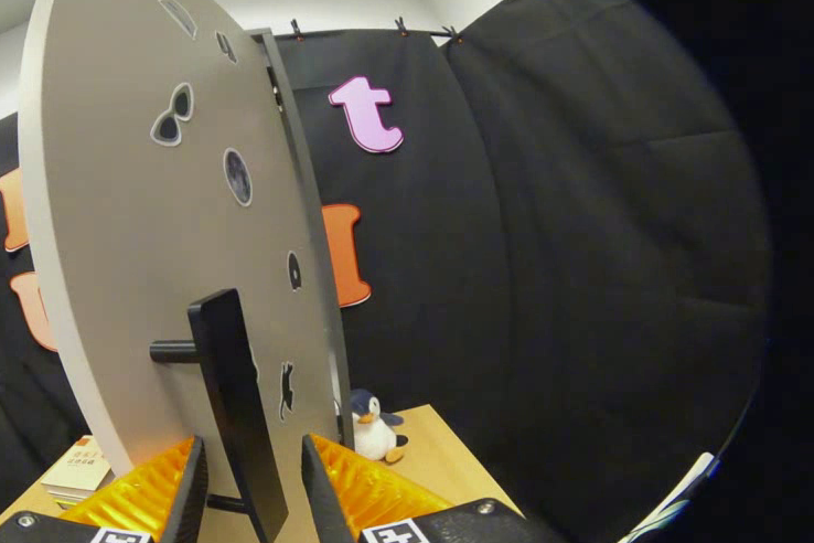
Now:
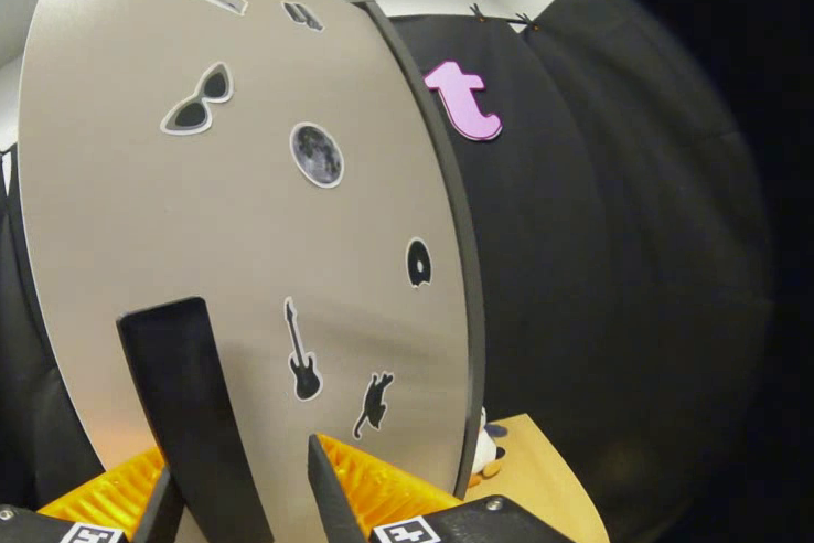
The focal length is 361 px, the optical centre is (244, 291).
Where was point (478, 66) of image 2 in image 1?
[388, 81]
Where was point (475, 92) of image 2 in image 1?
[381, 106]
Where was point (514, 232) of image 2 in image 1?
[412, 237]
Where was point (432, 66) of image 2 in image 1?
[342, 82]
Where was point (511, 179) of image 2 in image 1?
[411, 188]
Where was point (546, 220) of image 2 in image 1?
[445, 226]
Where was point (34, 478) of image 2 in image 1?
out of view
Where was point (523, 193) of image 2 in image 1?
[423, 201]
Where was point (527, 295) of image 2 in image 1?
[425, 295]
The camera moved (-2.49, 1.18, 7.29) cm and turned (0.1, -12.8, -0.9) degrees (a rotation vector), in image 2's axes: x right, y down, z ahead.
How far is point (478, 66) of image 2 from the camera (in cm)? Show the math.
Same point in image 1: (388, 81)
Lens distortion: too large to triangulate
Depth ≈ 66.4 cm
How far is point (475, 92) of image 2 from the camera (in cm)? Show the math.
Same point in image 1: (381, 106)
Lens distortion: too large to triangulate
Depth ≈ 68.9 cm
